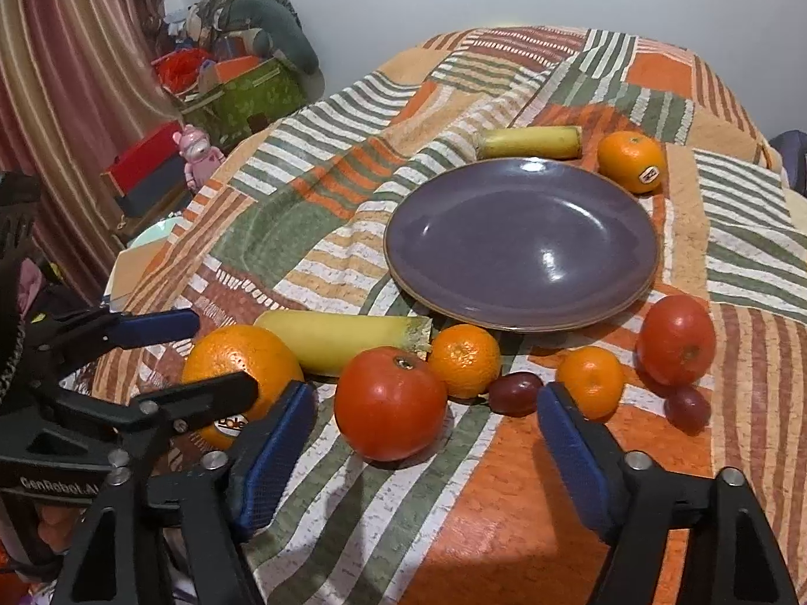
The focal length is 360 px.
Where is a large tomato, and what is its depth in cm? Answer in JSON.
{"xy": [390, 404], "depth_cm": 13.2}
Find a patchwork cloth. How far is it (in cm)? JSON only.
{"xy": [458, 557], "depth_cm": 10.9}
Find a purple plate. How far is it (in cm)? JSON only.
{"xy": [503, 243], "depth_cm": 24.8}
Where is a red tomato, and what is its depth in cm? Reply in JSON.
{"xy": [675, 348], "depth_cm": 13.8}
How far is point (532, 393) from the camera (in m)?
0.156
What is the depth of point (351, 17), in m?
1.159
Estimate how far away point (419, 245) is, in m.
0.251
